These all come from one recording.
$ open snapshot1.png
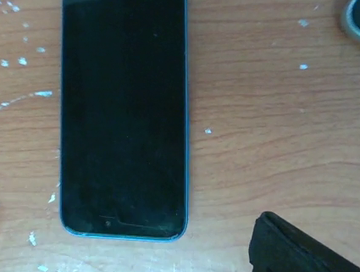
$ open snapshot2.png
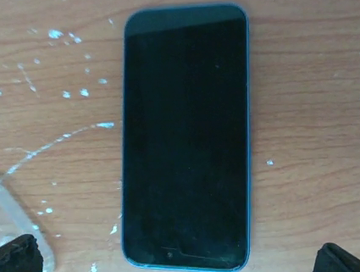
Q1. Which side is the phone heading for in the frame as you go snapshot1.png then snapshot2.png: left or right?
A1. Right

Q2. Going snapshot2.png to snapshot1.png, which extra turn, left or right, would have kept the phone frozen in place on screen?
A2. Left

